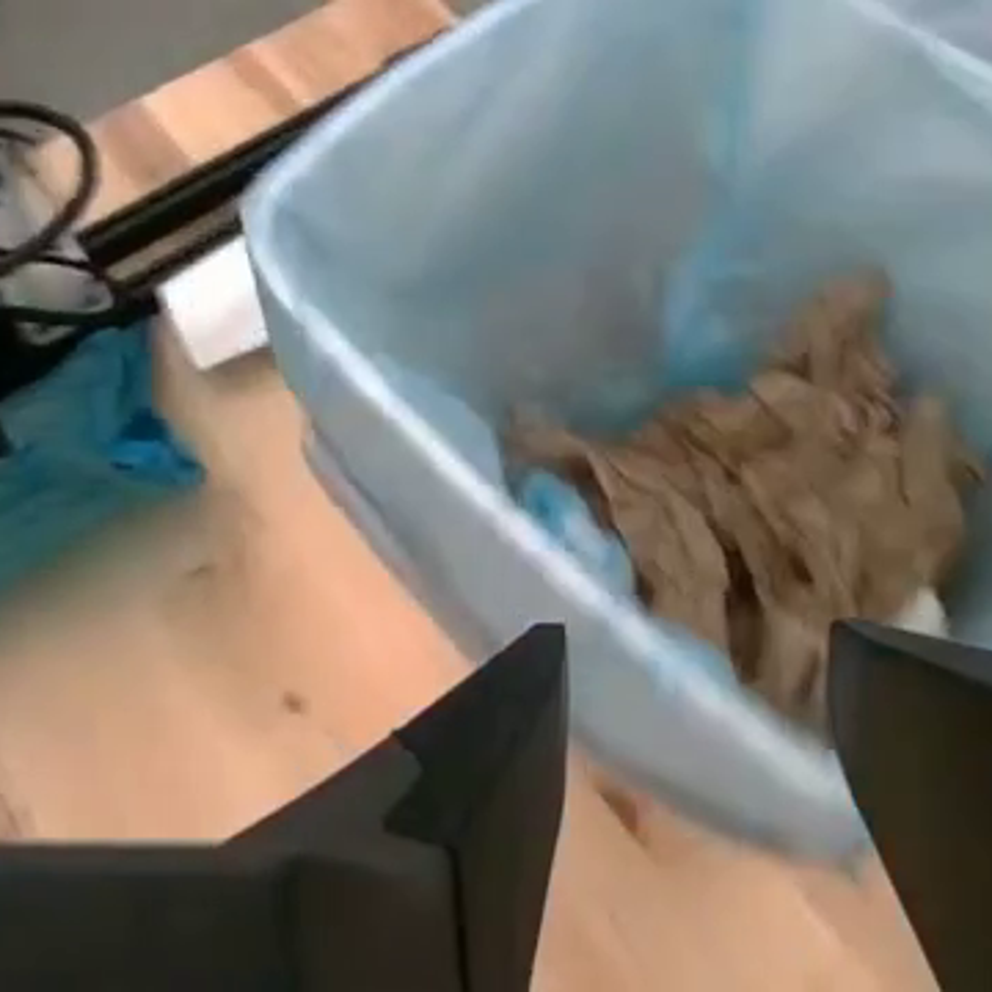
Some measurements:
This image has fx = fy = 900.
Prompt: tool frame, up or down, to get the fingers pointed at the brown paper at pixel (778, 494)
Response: down

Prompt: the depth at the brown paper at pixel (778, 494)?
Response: 0.305 m

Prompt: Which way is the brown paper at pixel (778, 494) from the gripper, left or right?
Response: right

